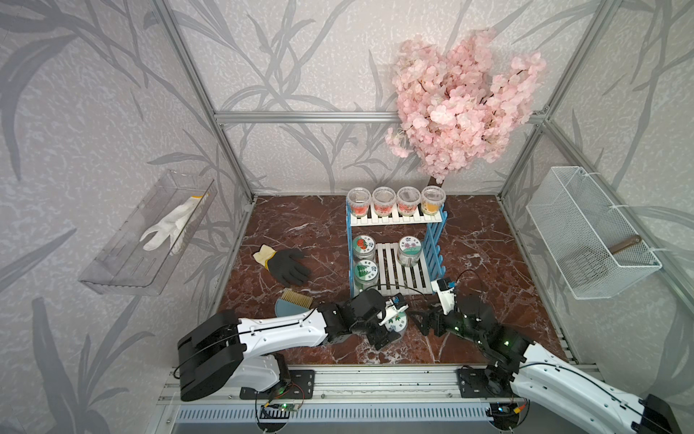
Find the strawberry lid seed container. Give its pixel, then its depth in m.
(364, 246), 0.931 m
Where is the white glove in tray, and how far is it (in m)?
(176, 227), 0.648 m
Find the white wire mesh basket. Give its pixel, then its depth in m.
(594, 248), 0.636 m
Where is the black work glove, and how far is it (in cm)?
(289, 265), 97.3 cm
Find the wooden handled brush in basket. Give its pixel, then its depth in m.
(589, 264), 0.939 m
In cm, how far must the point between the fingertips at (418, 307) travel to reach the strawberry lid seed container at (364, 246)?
27.0
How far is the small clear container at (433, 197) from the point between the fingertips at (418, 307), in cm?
33.0
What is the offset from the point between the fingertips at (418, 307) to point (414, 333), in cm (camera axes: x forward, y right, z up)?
4.9, -0.1, -9.9
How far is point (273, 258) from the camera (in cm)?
100.8
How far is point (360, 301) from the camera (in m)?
0.613
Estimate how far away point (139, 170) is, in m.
0.674
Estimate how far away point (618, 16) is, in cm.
71.4
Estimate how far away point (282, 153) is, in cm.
110.2
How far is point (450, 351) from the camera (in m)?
0.813
